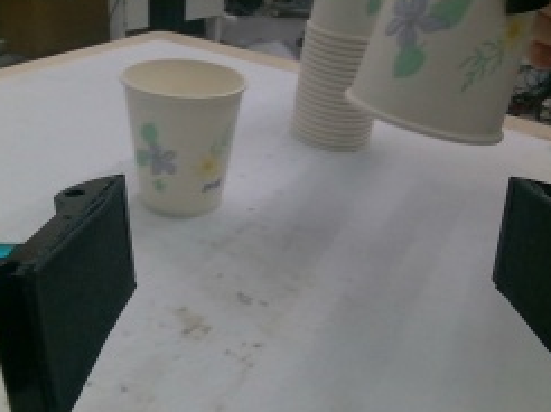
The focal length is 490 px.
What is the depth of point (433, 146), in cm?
45.1
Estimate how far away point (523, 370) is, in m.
0.227
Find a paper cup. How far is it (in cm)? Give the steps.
Pixel: (433, 81)
Endpoints: (384, 8), (524, 45)
Size in the image = sqrt((524 - 384)^2 + (45 - 8)^2) = 145 px
Real size ≈ 5.6 cm
Depth = focal length * real size / size in the image = 490 * 5.6 / 145 = 18.9 cm
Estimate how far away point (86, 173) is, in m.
0.334
